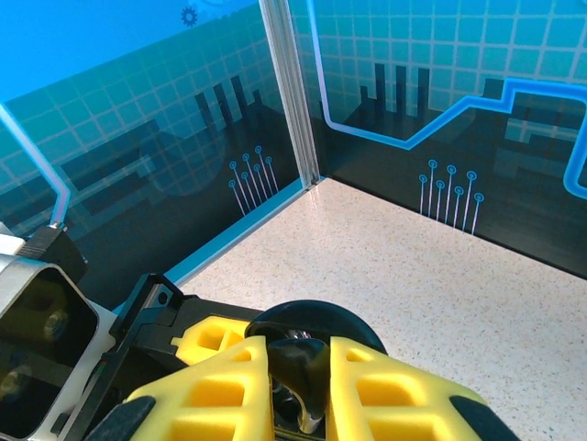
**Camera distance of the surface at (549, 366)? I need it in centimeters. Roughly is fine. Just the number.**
48

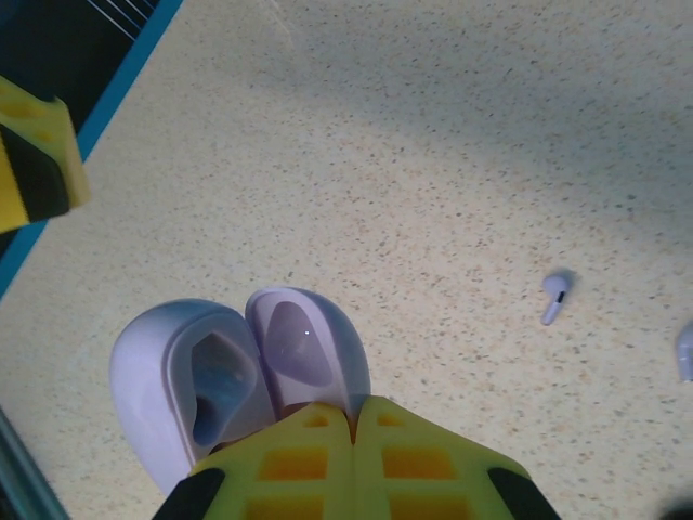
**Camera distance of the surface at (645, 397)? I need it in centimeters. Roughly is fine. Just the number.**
24

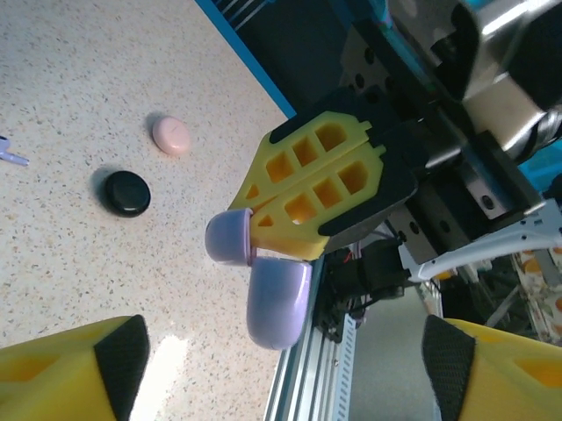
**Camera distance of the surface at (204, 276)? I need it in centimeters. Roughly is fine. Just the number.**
40

